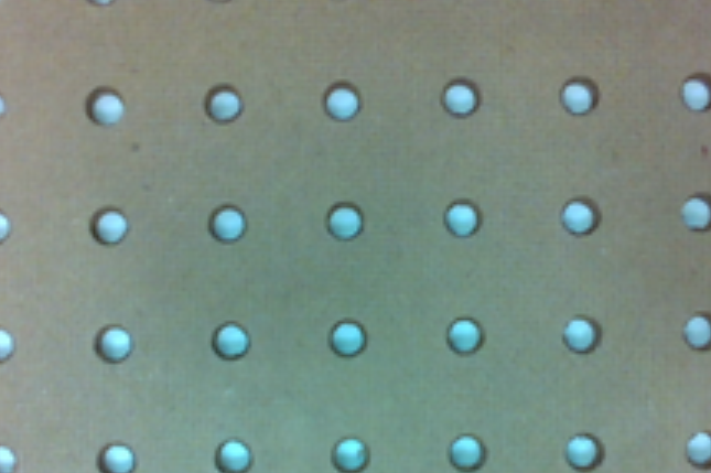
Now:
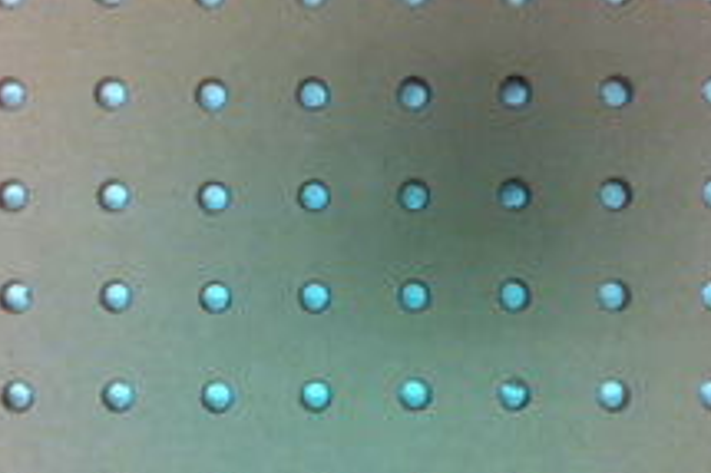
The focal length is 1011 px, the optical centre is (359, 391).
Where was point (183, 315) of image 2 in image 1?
out of view
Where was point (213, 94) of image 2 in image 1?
[116, 340]
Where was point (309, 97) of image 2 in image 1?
[227, 342]
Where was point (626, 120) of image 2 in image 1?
[595, 367]
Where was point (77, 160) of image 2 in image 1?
out of view
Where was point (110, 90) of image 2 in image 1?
out of view
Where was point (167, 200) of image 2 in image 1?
[62, 465]
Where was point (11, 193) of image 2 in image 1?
out of view
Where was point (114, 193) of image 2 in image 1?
[1, 455]
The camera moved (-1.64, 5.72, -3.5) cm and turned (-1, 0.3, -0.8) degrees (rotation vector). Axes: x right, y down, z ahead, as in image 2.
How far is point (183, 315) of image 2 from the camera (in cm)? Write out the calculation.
Match in image 1: out of view, so can't triangulate
Depth by eye ≈ 24.7 cm
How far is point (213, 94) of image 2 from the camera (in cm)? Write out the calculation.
Match in image 1: (116, 340)
Lens distortion: small
With the camera's turn undone = (116, 340) rotated by (1, -0.3, 0.8) degrees = (111, 319)
Disparity in y = 319 - 94 = 225 px
Pixels from centre = 319 - 391 = -72 px
Depth = (focal length × move down - pixels from centre × move ahead) / disparity = (1011 × 5.72 - (-72) × (-3.5)) / 225 = (5782.92 - 252) / 225 = 5530.92 / 225 = 24.6 cm
